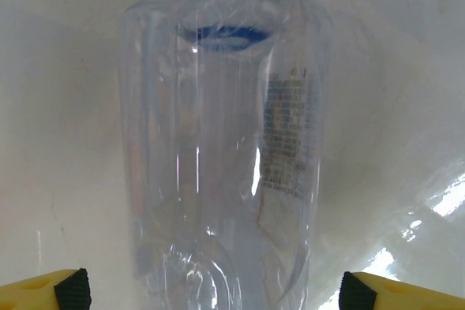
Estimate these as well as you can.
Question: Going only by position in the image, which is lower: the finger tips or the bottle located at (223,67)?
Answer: the finger tips

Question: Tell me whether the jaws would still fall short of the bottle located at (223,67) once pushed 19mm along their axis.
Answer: yes

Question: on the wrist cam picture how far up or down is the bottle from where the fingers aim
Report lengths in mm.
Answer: 57 up

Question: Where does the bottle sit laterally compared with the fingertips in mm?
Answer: 3 to the right

